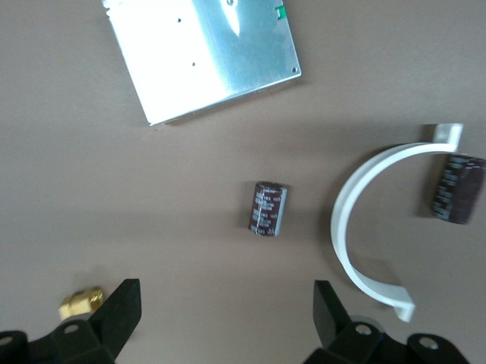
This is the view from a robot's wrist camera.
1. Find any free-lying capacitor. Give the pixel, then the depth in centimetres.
(267, 208), 27 cm
